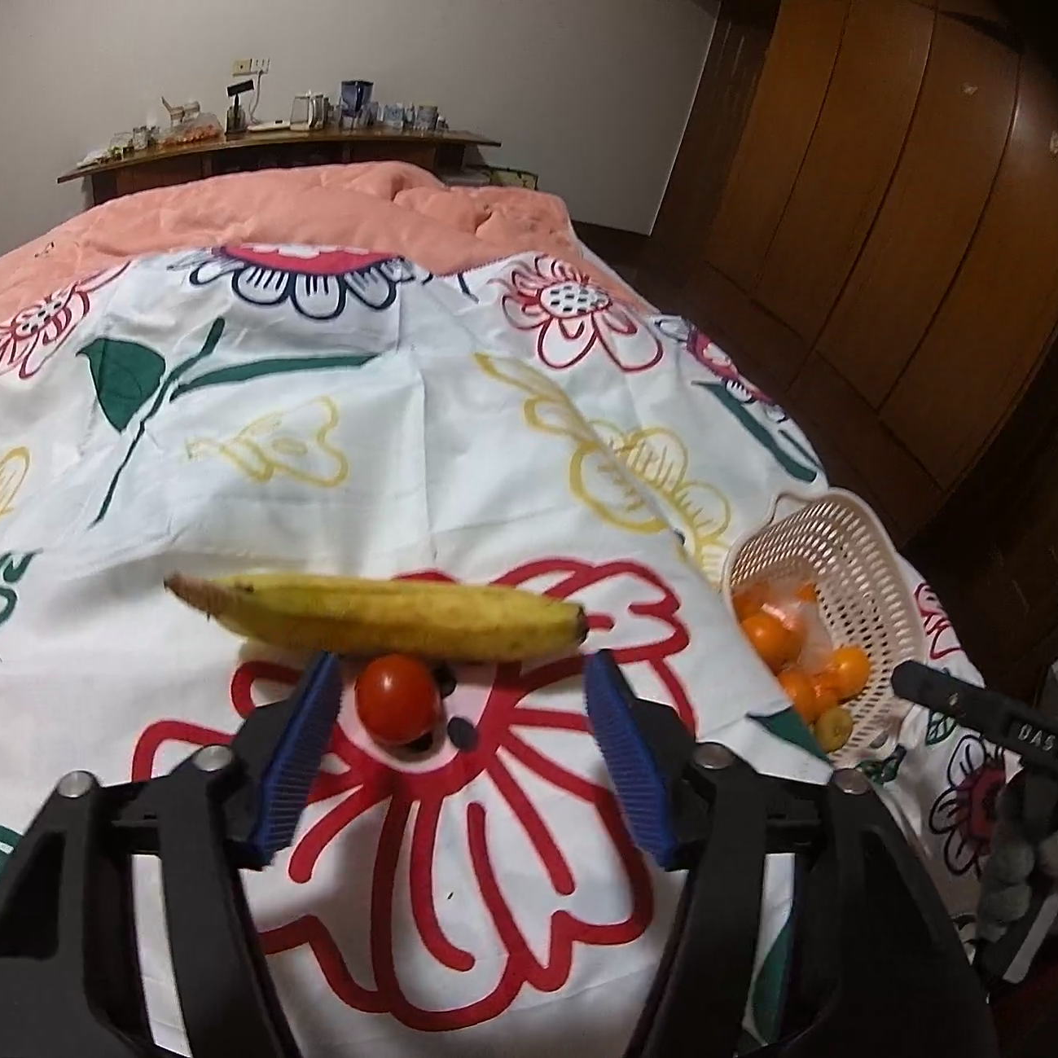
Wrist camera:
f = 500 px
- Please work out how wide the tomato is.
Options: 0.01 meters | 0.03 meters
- 0.03 meters
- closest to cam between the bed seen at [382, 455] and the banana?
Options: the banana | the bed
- the banana
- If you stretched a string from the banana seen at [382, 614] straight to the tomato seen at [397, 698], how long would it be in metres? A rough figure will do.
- 0.03 meters
